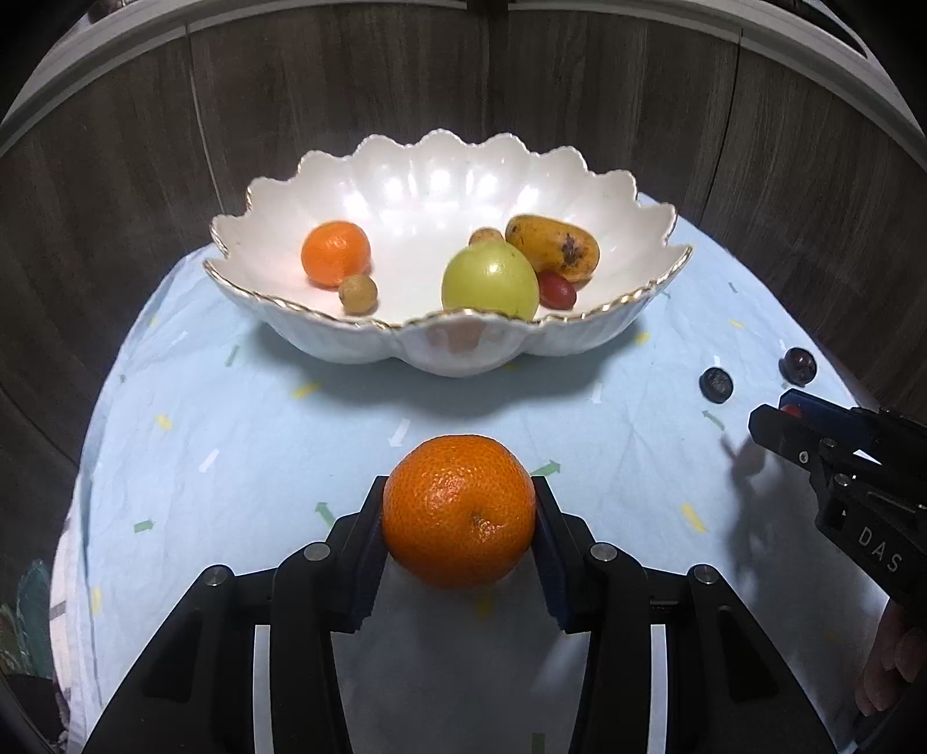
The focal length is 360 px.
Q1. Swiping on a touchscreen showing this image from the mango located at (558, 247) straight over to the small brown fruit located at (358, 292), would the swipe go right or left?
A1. left

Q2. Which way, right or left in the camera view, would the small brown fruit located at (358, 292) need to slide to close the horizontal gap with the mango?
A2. right

